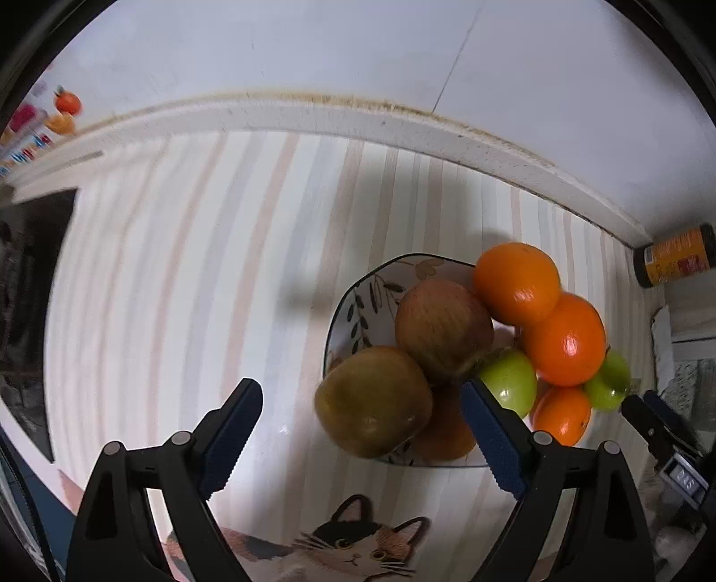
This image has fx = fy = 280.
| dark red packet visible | NO |
